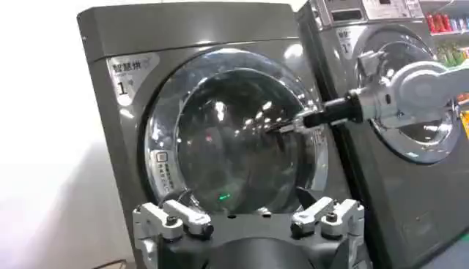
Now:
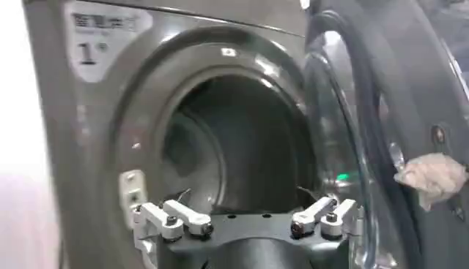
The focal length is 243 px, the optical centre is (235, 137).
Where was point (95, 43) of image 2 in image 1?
[126, 81]
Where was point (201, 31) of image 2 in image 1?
[195, 57]
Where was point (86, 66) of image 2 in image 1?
[122, 96]
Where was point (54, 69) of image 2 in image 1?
[106, 100]
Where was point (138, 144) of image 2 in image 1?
[155, 140]
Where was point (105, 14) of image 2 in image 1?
[130, 61]
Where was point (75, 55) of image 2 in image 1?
[116, 90]
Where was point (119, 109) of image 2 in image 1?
[142, 120]
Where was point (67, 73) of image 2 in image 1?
[112, 102]
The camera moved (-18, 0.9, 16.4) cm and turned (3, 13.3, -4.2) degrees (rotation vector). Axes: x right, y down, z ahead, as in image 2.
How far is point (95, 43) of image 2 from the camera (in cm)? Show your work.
Same point in image 1: (126, 81)
Lens distortion: small
Without the rotation = (126, 81) rotated by (-3, -13.3, 4.2) degrees = (56, 76)
Parallax in x = 56 - 95 = -39 px
Pixels from centre = 56 - 235 = -179 px
Depth = (focal length · move right - pixels from centre · move ahead) / parallax = (243 · (-18) - (-179) · 16.4) / (-39) = (-4374 - (-2935.6)) / (-39) = -1438.4 / (-39) = 36.9 cm
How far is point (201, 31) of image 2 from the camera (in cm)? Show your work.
Same point in image 1: (195, 57)
Lens distortion: small
Without the rotation = (195, 57) rotated by (-3, -13.3, 4.2) degrees = (141, 61)
Parallax in x = 141 - 201 = -60 px
Pixels from centre = 141 - 235 = -94 px
Depth = (focal length · move right - pixels from centre · move ahead) / parallax = (243 · (-18) - (-94) · 16.4) / (-60) = (-4374 - (-1541.6)) / (-60) = -2832.4 / (-60) = 47.2 cm
